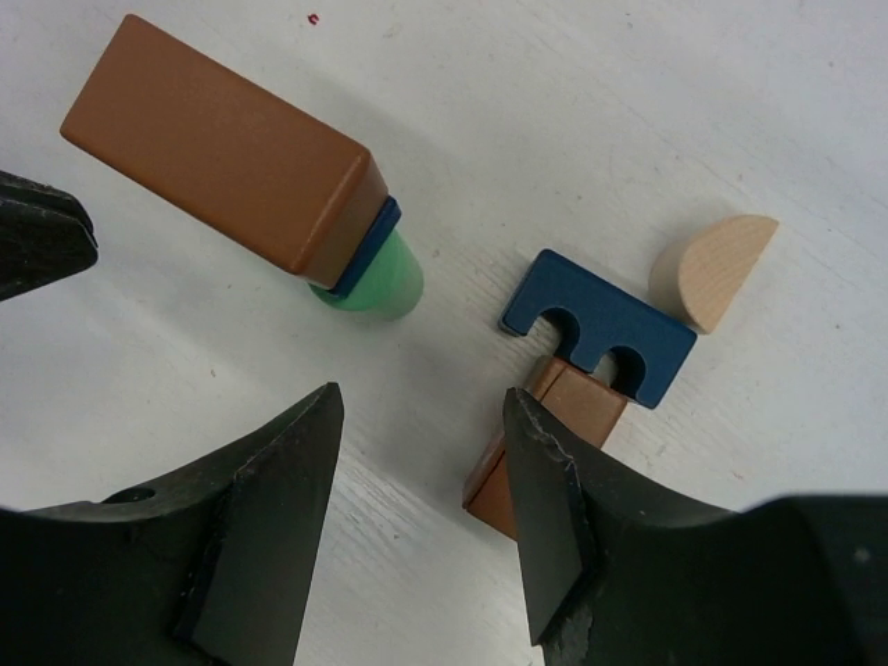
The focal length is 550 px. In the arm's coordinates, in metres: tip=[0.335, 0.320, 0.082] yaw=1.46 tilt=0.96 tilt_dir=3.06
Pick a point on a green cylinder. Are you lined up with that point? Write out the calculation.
Green cylinder: at (378, 282)
Spot straight below the gripper: (435, 395)
Error right in the image: about -0.012 m
Error up in the image: about 0.033 m
Image right, in the arm's axes = (cos(yaw), sin(yaw)) = (cos(1.46), sin(1.46)) = (0.111, 0.994)
Image up, in the arm's axes = (-sin(yaw), cos(yaw)) = (-0.994, 0.111)
Move = error right * image right + error up * image up = -0.012 * (0.111, 0.994) + 0.033 * (-0.994, 0.111) = (-0.034, -0.008) m
New position = tip + move = (0.335, 0.320) + (-0.034, -0.008) = (0.301, 0.312) m
Length of the move = sqrt((-0.034)^2 + (-0.008)^2) = 0.035 m
Lined up (within 0.02 m)? 0.035 >= 0.02, so no
